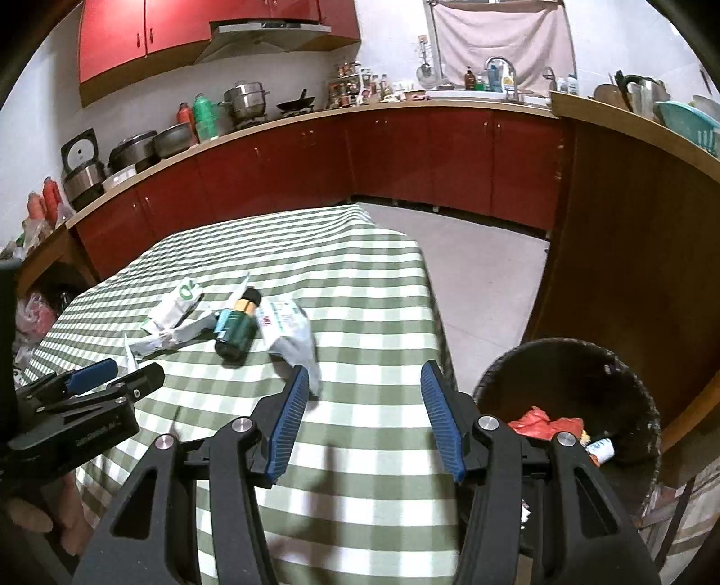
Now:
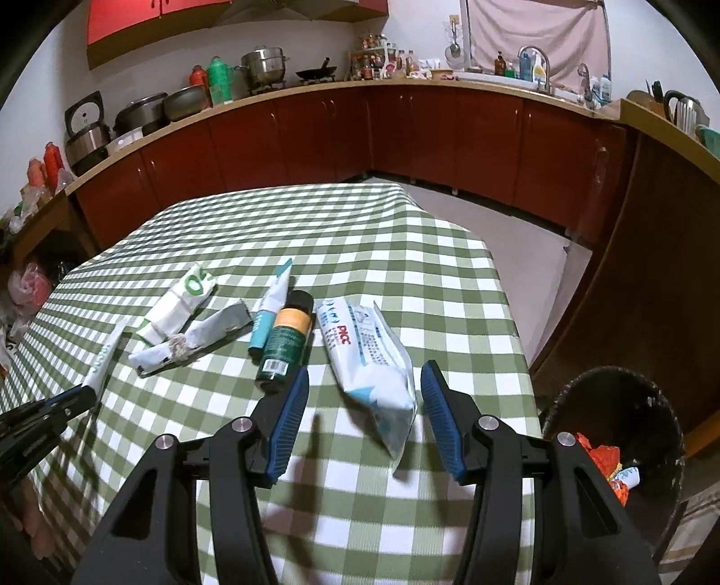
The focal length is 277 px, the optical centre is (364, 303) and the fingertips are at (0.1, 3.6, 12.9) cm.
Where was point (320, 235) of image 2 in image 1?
[284, 250]
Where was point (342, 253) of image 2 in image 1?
[297, 262]
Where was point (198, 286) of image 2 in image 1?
[189, 293]
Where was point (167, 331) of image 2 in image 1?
[164, 325]
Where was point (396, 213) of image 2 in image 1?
[345, 227]
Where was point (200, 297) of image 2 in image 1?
[190, 301]
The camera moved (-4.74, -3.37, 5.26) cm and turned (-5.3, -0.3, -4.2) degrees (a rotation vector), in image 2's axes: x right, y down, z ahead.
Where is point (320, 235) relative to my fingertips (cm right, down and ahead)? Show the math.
In image 1: (284, 250)
Lens distortion: too large to triangulate
Estimated depth ≈ 26.7 cm
Right of the camera ≈ -4.4 cm
Down from the camera ≈ -6.8 cm
Offset = (right, down, depth) − fingertips = (-4.4, -6.8, 26.7) − (0.1, 3.6, 12.9) = (-4.5, -10.4, 13.8) cm
Between the fingers? no
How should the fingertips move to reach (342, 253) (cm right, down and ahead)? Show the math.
In image 1: (297, 262)
Lens distortion: small
With the camera's turn undone = (297, 262) rotated by (5.3, 0.3, 4.2) degrees = (301, 231)
Shift in x = 301 − 342 = -41 px
Pixels from centre = 301 − 364 = -63 px
Depth = (focal length × move right − pixels from centre × move ahead) ÷ shift = (277 × (-4.74) − (-63) × 5.26) ÷ (-41) = (-1312.98 − (-331.38)) ÷ (-41) = -981.6 ÷ (-41) = 23.9 cm
Right of the camera = (x − centre x) × depth ÷ focal length = (342 − 364) × 23.9 ÷ 277 = -1.9 cm
Down from the camera = (y − centre y) × depth ÷ focal length = (253 − 303) × 23.9 ÷ 277 = -4.3 cm
Offset = (right, down, depth) − fingertips = (-1.9, -4.3, 23.9) − (0.1, 3.6, 12.9) = (-2.0, -7.9, 11.0) cm
Between the fingers? no
